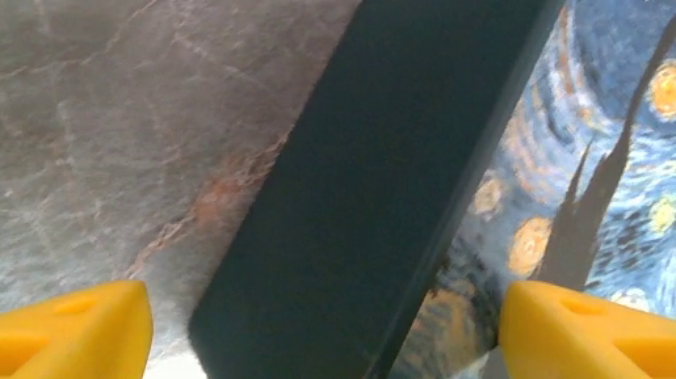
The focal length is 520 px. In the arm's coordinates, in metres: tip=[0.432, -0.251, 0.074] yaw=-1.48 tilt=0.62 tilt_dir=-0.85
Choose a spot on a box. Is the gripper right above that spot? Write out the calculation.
Box: at (390, 192)
Going straight down, the gripper lands at: (324, 304)
Error right in the image ≈ 0.015 m
Error up in the image ≈ 0.019 m
Image right, in the arm's axes = (cos(yaw), sin(yaw)) = (cos(-1.48), sin(-1.48)) = (0.091, -0.996)
Image up, in the arm's axes = (-sin(yaw), cos(yaw)) = (0.996, 0.091)
Move = error right × image right + error up × image up = 0.015 × (0.091, -0.996) + 0.019 × (0.996, 0.091) = (0.020, -0.013) m
Target = tip + move = (0.432, -0.251) + (0.020, -0.013) = (0.452, -0.264) m
Length of the move = √(0.020² + (-0.013)²) = 0.024 m
Lined up (within 0.02 m)? 0.024 ≥ 0.02, so no
